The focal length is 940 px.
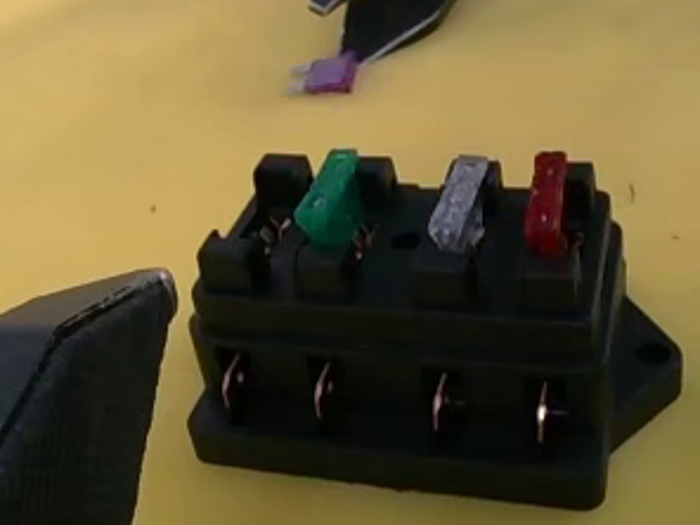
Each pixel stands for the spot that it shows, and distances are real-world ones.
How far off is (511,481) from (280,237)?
53mm

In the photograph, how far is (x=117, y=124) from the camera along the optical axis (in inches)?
9.85

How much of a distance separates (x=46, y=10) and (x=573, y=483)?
272 mm

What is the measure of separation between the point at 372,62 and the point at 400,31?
1.2cm

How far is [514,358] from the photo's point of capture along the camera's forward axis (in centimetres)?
13.2

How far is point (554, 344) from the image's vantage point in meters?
0.129

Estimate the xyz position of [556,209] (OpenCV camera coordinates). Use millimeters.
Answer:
(28, -7, 129)

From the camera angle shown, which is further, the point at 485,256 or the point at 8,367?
the point at 485,256

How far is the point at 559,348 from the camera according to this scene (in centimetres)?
12.9

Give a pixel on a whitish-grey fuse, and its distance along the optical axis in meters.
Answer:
(462,204), 0.137 meters

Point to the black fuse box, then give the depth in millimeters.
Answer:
[415,344], 138 millimeters

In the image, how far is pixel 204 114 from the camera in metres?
0.246

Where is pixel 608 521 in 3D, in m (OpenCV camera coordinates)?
(0.035, 0.035, 0.128)

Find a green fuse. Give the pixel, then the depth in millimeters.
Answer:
[327, 199], 139 millimeters

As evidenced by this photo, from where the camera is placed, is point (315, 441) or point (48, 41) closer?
point (315, 441)

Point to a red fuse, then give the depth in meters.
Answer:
[547,199], 0.130 meters

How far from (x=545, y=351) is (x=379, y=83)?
0.428 ft

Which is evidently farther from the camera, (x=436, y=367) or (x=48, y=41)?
(x=48, y=41)

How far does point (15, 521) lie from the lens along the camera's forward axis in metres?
0.067

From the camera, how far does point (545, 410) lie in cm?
13.2

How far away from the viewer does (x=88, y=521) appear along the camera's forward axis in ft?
0.258
